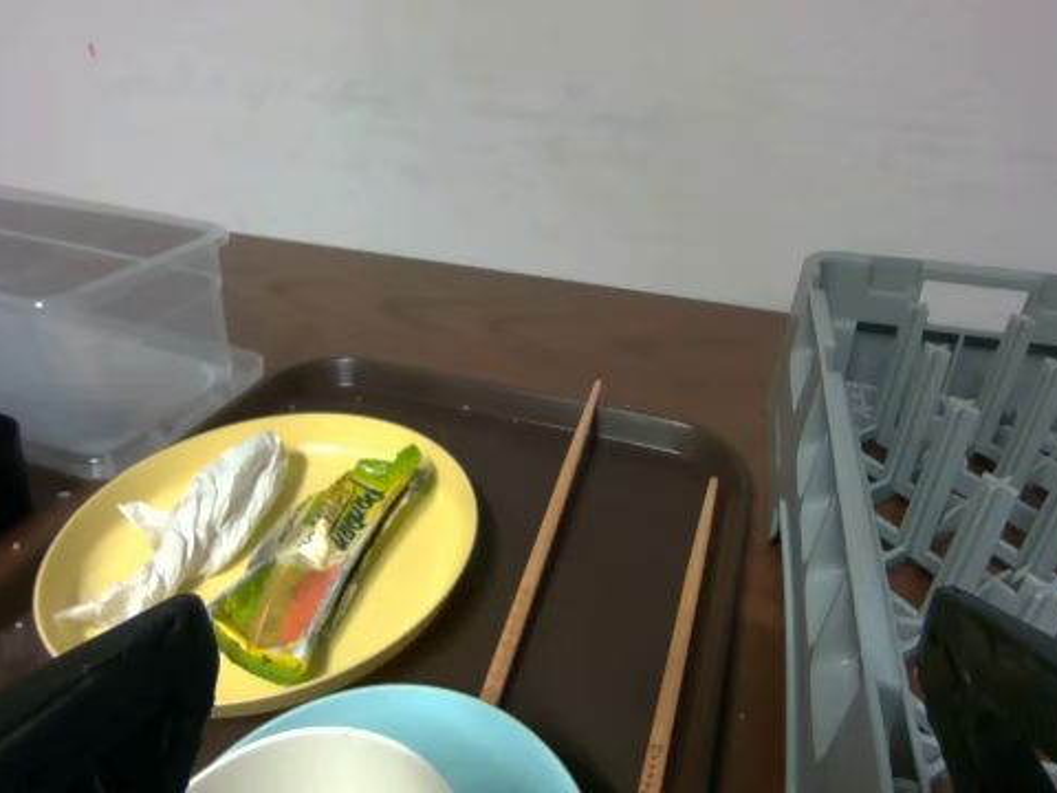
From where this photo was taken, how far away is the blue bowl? 0.194 m
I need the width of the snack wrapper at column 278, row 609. 0.046 m
